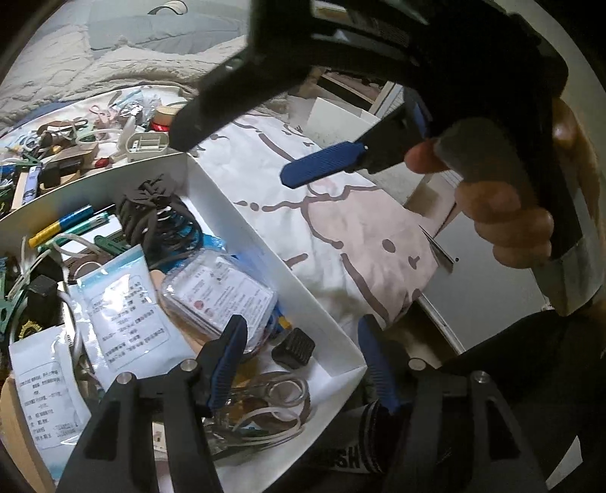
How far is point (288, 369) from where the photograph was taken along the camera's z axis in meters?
0.179

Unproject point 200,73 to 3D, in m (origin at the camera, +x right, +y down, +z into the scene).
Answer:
(-0.249, -0.466, 0.405)

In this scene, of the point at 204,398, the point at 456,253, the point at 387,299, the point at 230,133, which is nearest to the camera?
the point at 204,398

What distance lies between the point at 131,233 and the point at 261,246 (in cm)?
10.6

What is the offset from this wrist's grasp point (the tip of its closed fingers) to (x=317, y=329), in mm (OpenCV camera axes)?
(13, 20, 46)

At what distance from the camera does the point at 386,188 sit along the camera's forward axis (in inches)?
18.26

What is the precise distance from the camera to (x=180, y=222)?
16.9cm

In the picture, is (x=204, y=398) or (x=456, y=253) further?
(x=456, y=253)

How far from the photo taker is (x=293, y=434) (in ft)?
0.435

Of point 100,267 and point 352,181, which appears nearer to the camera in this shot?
point 100,267

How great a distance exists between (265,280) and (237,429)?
0.122 m

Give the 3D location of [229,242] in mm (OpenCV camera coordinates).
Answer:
(-66, -16, 211)

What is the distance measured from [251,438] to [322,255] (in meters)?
0.203

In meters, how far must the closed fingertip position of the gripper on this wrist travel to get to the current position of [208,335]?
0.061

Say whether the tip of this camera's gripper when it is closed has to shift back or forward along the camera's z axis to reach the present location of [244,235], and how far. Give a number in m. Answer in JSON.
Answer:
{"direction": "forward", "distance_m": 0.064}

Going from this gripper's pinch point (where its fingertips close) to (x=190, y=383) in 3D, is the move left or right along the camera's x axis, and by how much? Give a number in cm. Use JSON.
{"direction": "left", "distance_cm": 3.9}

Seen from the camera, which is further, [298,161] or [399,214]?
[399,214]

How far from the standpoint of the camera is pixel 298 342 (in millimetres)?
180

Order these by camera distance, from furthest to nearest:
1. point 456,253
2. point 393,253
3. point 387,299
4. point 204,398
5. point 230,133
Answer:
1. point 456,253
2. point 230,133
3. point 393,253
4. point 387,299
5. point 204,398

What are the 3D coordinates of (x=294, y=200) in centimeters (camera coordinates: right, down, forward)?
(-0.8, -7.9, 30.8)

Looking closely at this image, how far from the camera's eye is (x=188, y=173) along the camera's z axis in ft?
0.716

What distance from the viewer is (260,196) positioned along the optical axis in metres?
0.291

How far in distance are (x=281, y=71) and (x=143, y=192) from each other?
154 millimetres

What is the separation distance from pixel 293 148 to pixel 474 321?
21.88 inches

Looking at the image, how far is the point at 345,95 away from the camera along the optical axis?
3.599ft

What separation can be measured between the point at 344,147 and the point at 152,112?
0.371m

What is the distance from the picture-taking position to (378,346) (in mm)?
90
